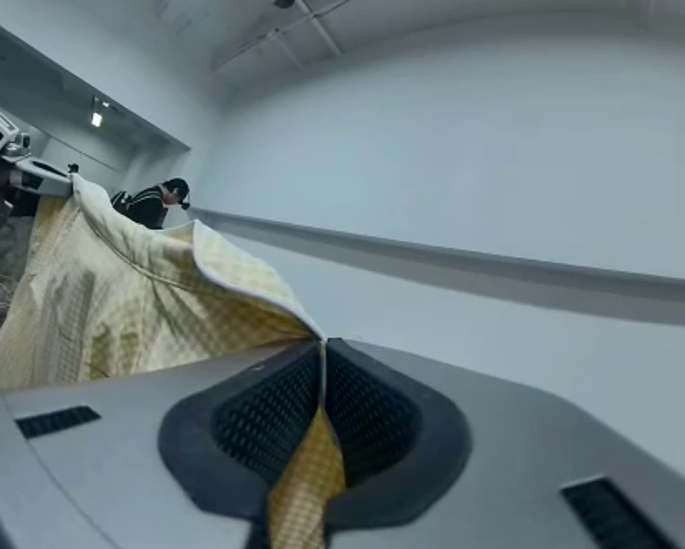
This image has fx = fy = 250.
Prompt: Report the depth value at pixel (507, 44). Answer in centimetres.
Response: 93.6 cm

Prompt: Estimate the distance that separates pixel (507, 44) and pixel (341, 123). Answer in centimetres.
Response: 118.8 cm

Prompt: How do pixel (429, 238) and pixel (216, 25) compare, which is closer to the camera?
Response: pixel (429, 238)

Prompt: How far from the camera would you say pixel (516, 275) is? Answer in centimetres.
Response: 98.3 cm

